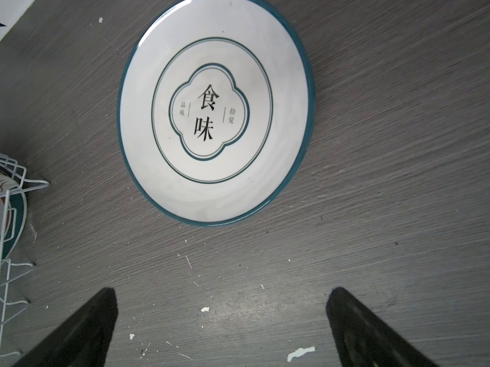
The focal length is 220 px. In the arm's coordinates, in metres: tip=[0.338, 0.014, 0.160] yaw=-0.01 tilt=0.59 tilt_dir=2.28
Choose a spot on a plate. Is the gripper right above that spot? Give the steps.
Plate: at (217, 102)
Going straight down, the gripper lands at: (285, 220)
Gap right in the image ≈ -0.065 m
Gap up in the image ≈ 0.112 m
Image right, in the arm's axes = (cos(yaw), sin(yaw)) = (cos(-0.01), sin(-0.01)) = (1.000, -0.010)
Image up, in the arm's axes = (-sin(yaw), cos(yaw)) = (0.010, 1.000)
Move = gap right · image right + gap up · image up = -0.065 · (1.000, -0.010) + 0.112 · (0.010, 1.000) = (-0.064, 0.113) m
New position = tip + move = (0.338, 0.014) + (-0.064, 0.113) = (0.274, 0.127) m
Length of the move = √((-0.064)² + 0.113²) = 0.130 m
Lined up (within 0.02 m)? 0.130 ≥ 0.02, so no
